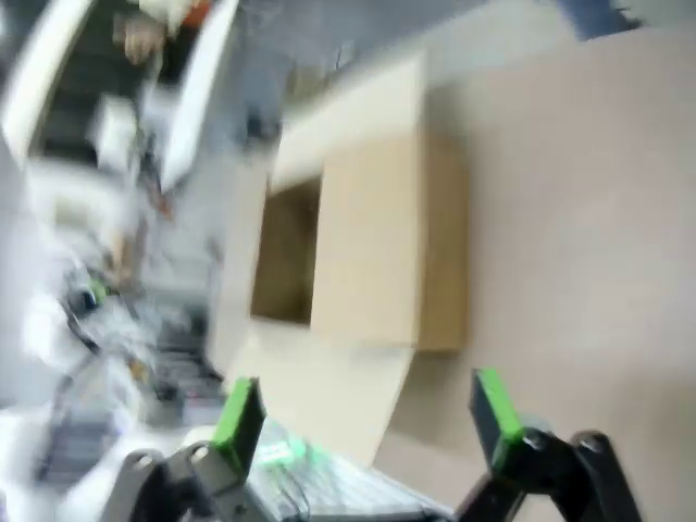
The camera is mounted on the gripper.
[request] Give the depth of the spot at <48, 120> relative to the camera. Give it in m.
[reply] approx. 3.772m
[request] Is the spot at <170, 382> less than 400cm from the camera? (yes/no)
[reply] yes
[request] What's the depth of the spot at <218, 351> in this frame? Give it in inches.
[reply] approx. 39.0in
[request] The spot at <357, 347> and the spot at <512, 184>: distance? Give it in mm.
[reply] approx. 262mm
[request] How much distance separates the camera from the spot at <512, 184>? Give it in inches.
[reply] approx. 16.8in
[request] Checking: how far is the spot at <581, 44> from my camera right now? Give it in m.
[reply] approx. 0.358m
